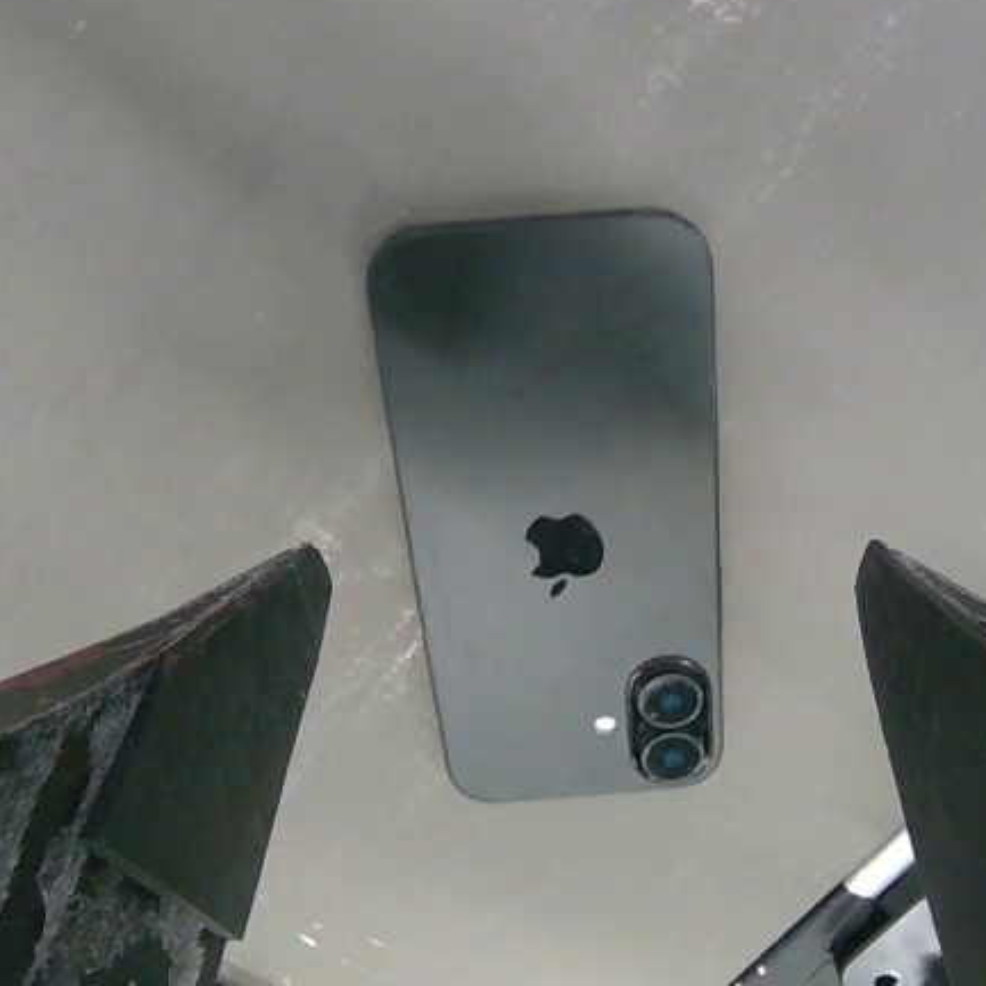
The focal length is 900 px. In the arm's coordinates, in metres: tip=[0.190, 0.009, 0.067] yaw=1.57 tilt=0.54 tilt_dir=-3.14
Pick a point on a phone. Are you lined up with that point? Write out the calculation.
Phone: pixel (547, 347)
Going straight down, the gripper lands at: (595, 461)
Error right in the picture ≈ -0.010 m
Error up in the picture ≈ 0.026 m
Picture right, in the arm's axes = (cos(yaw), sin(yaw)) = (cos(1.57), sin(1.57)) = (0.001, 1.000)
Picture up, in the arm's axes = (-sin(yaw), cos(yaw)) = (-1.000, 0.001)
Move = error right * picture right + error up * picture up = -0.010 * (0.001, 1.000) + 0.026 * (-1.000, 0.001) = (-0.026, -0.010) m
Goal = tip + move = (0.190, 0.009) + (-0.026, -0.010) = (0.164, -0.001) m
Length of the move = sqrt((-0.026)^2 + (-0.010)^2) = 0.028 m
Lined up (within 0.02 m)? 0.028 >= 0.02, so no
